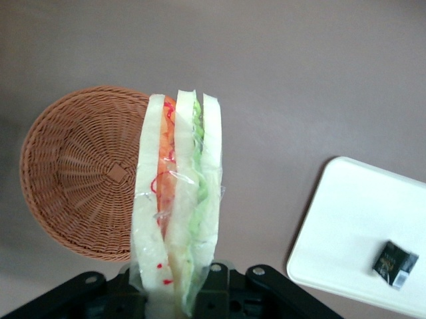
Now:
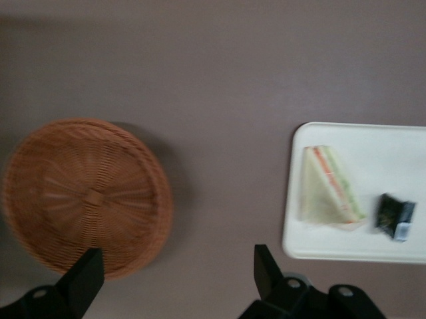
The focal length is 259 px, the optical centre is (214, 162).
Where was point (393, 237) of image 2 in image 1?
[389, 282]
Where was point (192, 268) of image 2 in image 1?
hidden
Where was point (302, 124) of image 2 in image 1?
[335, 157]
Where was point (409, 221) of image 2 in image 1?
[409, 272]
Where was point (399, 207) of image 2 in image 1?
[401, 255]
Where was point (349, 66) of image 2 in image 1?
[390, 116]
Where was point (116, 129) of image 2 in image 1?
hidden
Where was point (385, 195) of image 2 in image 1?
[389, 241]
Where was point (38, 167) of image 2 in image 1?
[69, 127]
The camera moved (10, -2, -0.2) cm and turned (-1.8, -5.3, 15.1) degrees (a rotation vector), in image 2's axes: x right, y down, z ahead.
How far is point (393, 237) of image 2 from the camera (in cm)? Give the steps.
In image 1: (389, 282)
Lens distortion: small
Corrected for the turn = (389, 282) rotated by (1.8, 5.3, -15.1) degrees = (450, 225)
Disparity in x = 450 - 393 = 57 px
Pixels from centre = 450 - 214 = 236 px
Depth = (focal length * move right - pixels from centre * move ahead) / disparity = (259 * 10 - 236 * (-0.2)) / 57 = (2590 - (-47.2)) / 57 = 2637.2 / 57 = 46.3 cm
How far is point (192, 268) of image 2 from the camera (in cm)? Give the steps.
In image 1: hidden, so can't triangulate
Estimated depth ~ 51.7 cm
